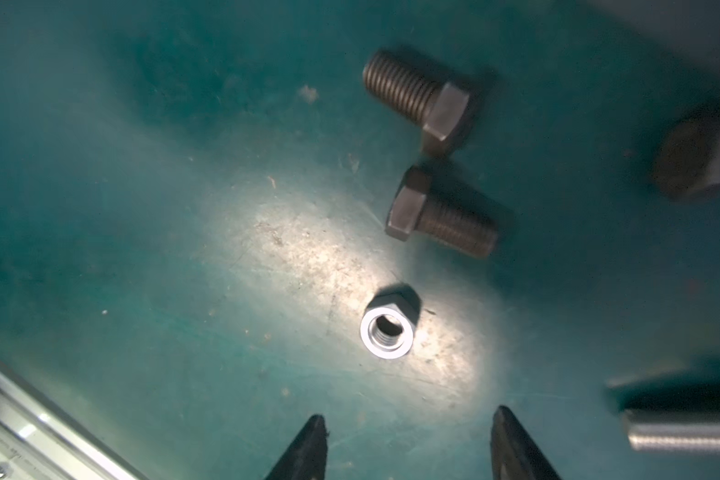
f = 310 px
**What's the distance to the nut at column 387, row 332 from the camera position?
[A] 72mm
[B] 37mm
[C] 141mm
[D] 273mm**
[C] 141mm

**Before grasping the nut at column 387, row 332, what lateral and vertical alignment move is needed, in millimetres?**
left: 8mm / up: 0mm

